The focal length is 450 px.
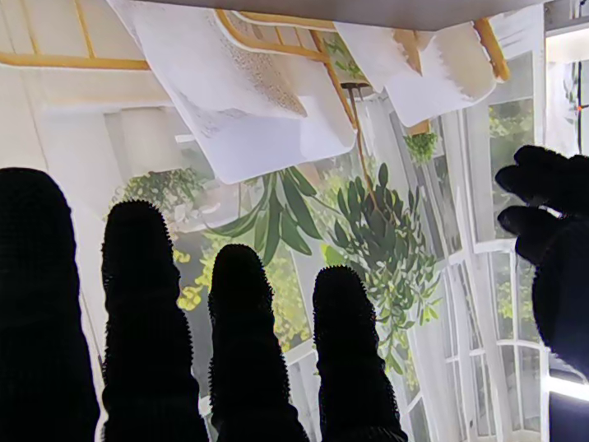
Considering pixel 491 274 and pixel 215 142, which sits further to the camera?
pixel 491 274

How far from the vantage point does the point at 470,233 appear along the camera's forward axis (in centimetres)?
107.3

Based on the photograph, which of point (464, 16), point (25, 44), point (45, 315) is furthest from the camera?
point (464, 16)

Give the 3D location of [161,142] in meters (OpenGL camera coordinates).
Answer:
(-0.143, 0.084, -0.472)

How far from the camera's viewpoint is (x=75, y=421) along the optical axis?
78 mm

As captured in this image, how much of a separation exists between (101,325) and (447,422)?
0.70m

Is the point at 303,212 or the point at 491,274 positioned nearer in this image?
the point at 303,212

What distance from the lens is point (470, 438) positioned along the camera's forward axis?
902 millimetres

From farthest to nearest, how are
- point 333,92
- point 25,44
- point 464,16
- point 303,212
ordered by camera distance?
point 464,16
point 333,92
point 303,212
point 25,44

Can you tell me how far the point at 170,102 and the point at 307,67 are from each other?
26.9cm

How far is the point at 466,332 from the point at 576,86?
3.08m

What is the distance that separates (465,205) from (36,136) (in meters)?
0.92

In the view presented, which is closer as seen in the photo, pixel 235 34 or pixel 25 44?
pixel 25 44

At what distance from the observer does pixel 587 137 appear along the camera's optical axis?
331.5 centimetres

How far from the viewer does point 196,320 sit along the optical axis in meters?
0.47

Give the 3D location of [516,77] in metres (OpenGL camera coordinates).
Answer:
(0.484, 0.317, -1.079)

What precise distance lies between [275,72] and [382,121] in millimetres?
291

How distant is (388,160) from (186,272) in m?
0.49

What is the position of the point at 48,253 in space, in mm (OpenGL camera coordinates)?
(-46, -6, -80)

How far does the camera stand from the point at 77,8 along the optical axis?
1.408ft

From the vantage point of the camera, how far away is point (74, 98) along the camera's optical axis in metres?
0.41

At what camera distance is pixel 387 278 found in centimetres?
75.5

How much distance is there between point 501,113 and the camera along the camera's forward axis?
1102 millimetres
